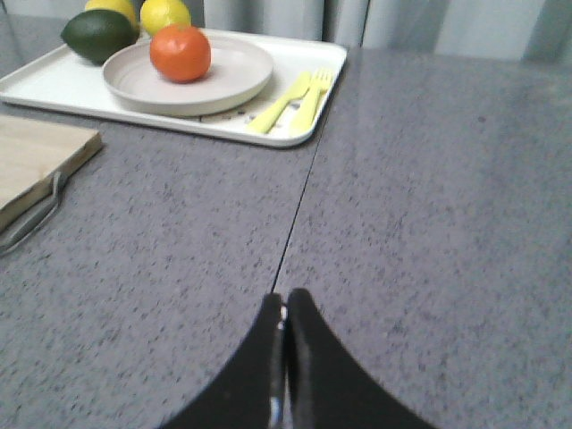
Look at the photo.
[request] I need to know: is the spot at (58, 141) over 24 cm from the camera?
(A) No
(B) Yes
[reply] B
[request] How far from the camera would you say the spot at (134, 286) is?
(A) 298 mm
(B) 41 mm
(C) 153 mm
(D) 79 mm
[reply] A
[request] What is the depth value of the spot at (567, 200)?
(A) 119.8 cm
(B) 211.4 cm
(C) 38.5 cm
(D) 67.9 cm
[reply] C
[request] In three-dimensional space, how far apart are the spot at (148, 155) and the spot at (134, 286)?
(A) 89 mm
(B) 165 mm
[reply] B
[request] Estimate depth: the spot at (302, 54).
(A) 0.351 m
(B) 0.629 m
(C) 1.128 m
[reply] B
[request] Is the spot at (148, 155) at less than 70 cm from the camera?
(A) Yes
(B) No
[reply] A
